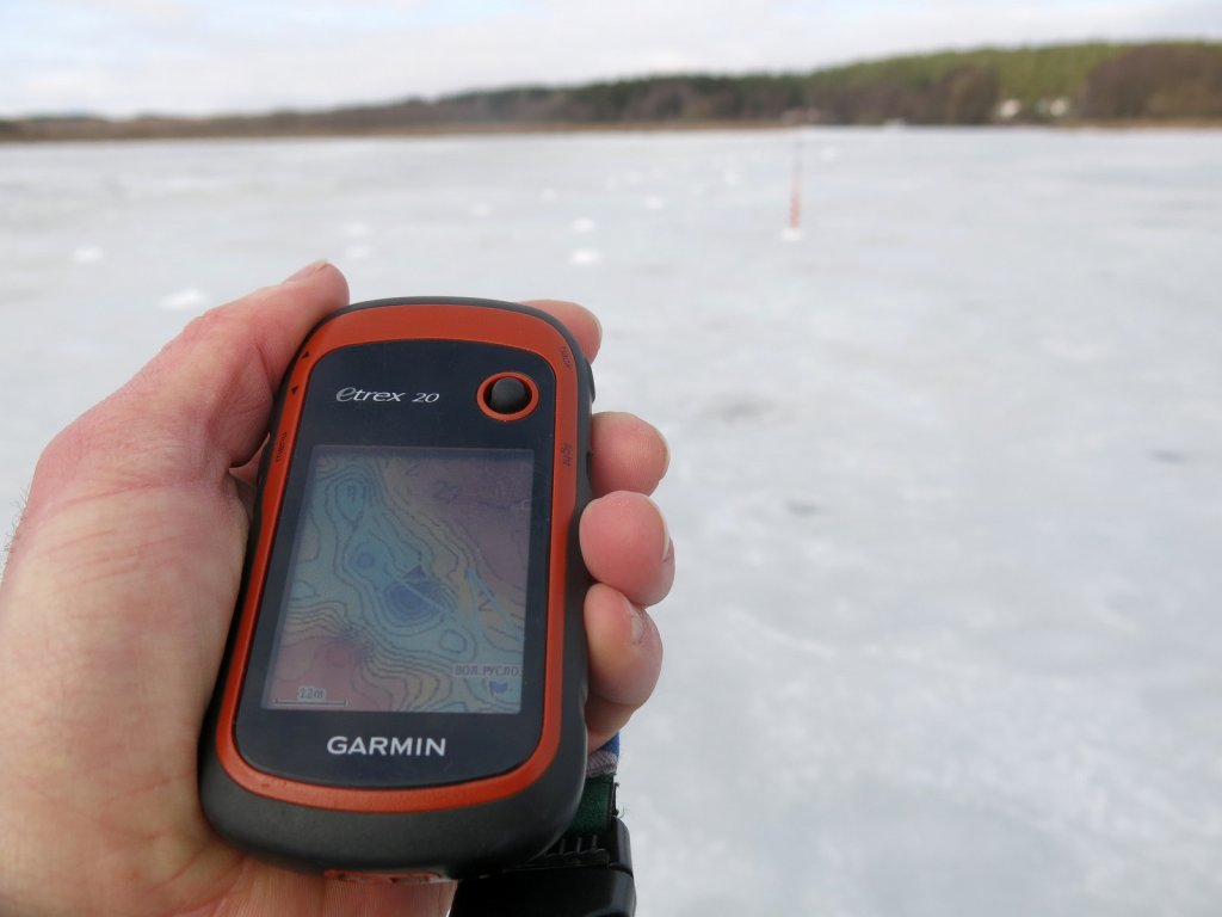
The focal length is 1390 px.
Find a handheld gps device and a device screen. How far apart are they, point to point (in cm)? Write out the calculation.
Handheld gps device: at (411, 602), depth: about 23.3 cm
Device screen: at (407, 582), depth: about 23.5 cm
Gap across the image: about 0.3 cm
Depth gap = 23.5 - 23.3 = 0.2 cm
Total distance = sqrt(gap across the image^2 + depth gap^2) = sqrt(0.3^2 + 0.2^2) = 0.4 cm
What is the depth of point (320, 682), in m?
0.222
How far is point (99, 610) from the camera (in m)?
0.227
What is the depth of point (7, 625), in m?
0.228
